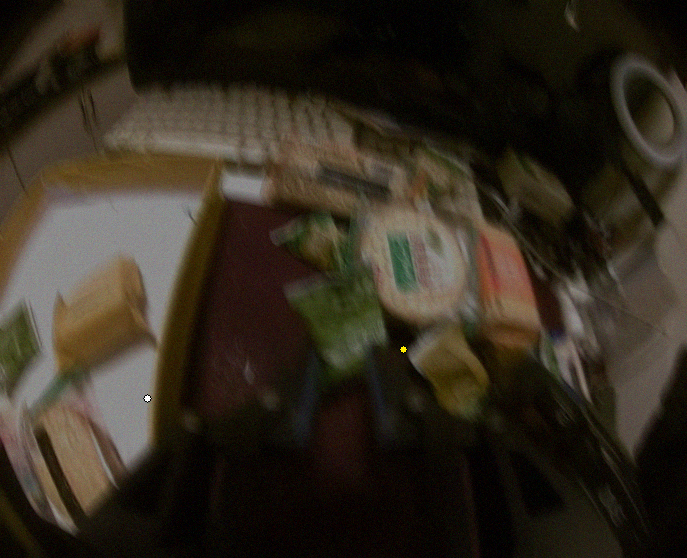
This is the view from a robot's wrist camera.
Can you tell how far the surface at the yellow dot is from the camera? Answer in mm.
Approx. 159 mm.

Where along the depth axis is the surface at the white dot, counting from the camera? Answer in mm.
Approx. 103 mm.

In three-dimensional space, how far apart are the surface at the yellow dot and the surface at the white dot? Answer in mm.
Approx. 154 mm.

